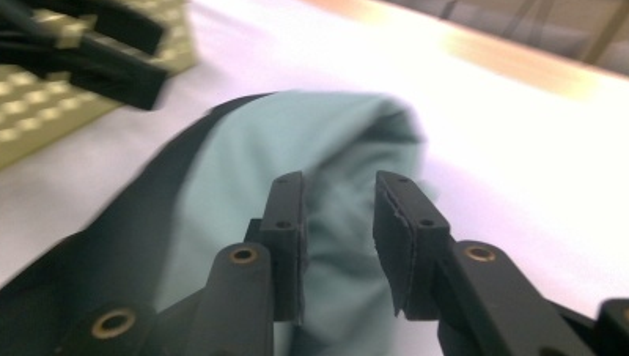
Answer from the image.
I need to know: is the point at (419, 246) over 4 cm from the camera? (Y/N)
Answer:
Y
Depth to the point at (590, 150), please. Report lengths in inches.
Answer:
9.5 in
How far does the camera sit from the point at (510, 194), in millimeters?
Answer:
219 mm
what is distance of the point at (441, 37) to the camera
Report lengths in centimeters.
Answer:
38.3 cm
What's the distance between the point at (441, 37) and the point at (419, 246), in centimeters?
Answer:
37.4 cm
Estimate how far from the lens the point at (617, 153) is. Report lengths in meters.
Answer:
0.238 m
